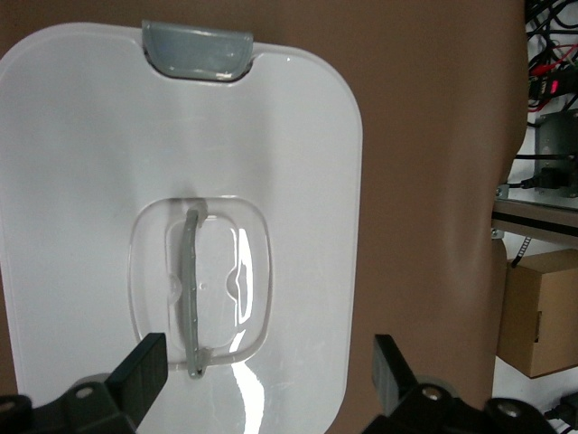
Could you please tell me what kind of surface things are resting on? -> A plain brown surface
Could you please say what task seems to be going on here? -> Possibly reaching for the container's lid
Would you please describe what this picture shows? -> A white lidded container with a grey latch and a handle sits on a brown surface between two black gripper fingers, with a cardboard box and some cables off to the right.
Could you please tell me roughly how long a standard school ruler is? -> About 30 centimetres
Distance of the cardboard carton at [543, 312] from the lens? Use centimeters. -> Along the camera's viewing axis, the cardboard carton at [543, 312] is 50.5 centimetres out.
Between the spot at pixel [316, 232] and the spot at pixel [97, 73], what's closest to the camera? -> The spot at pixel [316, 232] and the spot at pixel [97, 73] differ in depth, and the closer of them is the spot at pixel [97, 73].
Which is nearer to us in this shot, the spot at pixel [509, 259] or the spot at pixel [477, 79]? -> For the spot at pixel [509, 259] versus the spot at pixel [477, 79], closer to the camera is the spot at pixel [477, 79].
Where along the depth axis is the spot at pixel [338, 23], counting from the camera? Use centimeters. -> The camera is separated from the spot at pixel [338, 23] by 39.1 centimetres.
